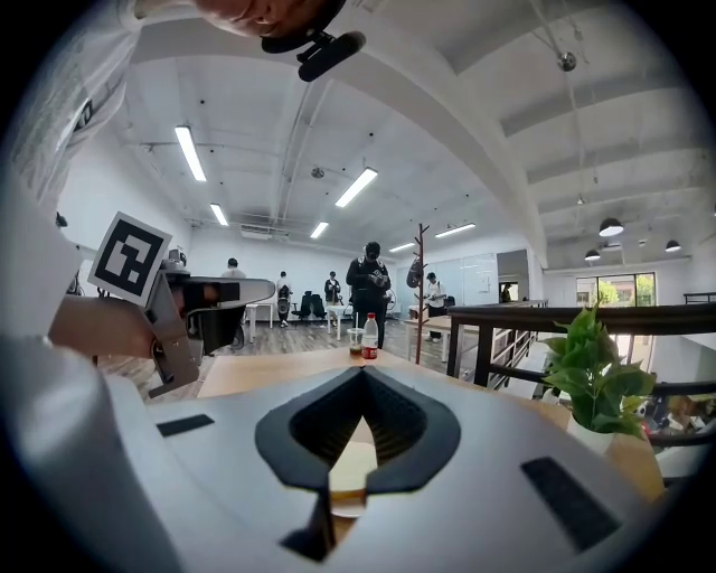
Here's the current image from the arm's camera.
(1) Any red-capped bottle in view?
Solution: yes
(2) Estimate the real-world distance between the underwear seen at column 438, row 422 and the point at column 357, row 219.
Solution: The camera can't see the underwear from here.
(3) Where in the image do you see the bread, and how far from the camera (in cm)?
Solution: This photo doesn't show any bread.
